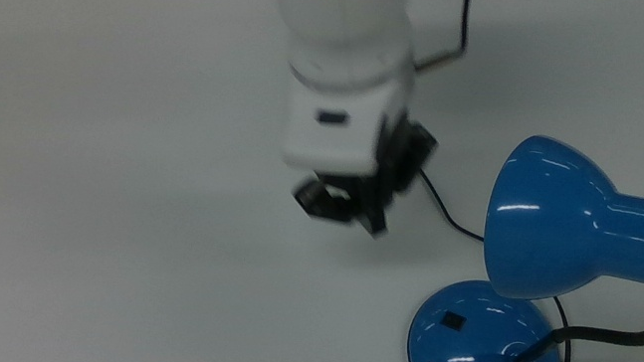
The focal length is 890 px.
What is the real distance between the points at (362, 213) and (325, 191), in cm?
5.0
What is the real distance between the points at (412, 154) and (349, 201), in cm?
6.5
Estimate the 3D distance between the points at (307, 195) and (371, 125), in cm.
13.9
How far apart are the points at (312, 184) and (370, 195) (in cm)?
5.2
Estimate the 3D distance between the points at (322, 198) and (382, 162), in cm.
7.0
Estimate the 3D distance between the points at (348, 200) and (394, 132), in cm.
11.3
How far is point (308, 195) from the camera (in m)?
0.70
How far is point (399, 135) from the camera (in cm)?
65.9
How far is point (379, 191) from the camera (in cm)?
73.6
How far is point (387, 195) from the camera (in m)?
0.74
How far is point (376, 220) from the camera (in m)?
0.77
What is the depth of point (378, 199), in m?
0.74
